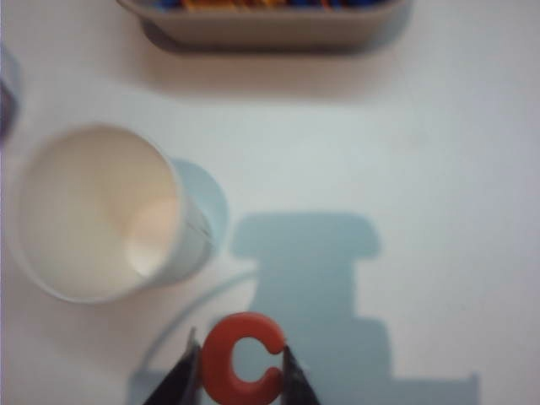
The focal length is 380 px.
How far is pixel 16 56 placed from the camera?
0.28 meters

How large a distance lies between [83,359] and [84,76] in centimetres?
18.7

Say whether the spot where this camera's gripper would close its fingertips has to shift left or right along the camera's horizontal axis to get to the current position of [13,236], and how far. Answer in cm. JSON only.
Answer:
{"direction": "left", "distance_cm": 9.6}

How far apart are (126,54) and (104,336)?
0.618ft

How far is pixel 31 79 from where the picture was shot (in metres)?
0.27

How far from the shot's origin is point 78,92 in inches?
10.55

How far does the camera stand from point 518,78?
0.24 meters

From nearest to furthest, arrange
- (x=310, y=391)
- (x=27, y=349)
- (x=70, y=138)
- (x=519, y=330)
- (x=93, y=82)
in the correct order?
(x=310, y=391) < (x=70, y=138) < (x=519, y=330) < (x=27, y=349) < (x=93, y=82)

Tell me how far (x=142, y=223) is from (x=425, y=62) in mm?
207

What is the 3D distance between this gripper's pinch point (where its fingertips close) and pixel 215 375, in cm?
1.1

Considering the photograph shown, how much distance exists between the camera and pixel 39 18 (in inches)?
11.26

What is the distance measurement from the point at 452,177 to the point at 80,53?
0.27 meters

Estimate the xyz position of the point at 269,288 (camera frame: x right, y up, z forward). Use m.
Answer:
(-0.003, -0.051, 0.225)

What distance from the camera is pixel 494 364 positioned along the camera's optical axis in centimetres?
20.5

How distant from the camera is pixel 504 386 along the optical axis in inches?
7.94

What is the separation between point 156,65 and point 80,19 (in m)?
0.07

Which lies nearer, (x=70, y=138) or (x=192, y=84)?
(x=70, y=138)

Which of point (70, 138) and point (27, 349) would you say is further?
point (27, 349)

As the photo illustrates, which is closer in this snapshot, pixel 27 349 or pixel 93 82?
pixel 27 349

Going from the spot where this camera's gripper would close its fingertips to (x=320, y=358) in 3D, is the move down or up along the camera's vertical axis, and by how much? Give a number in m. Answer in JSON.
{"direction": "down", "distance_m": 0.050}

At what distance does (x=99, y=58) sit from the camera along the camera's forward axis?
10.74 inches

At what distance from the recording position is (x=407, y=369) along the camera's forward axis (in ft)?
0.68

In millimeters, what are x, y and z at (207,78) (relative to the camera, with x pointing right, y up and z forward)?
(-46, 83, 261)

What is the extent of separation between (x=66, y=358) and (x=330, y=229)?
17.3 centimetres

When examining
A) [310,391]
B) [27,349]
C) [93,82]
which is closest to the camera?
[310,391]

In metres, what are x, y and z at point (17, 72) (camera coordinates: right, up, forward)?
(-0.186, 0.092, 0.277)

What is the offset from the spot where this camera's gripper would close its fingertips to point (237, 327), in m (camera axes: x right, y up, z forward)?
(-0.001, 0.003, 0.007)
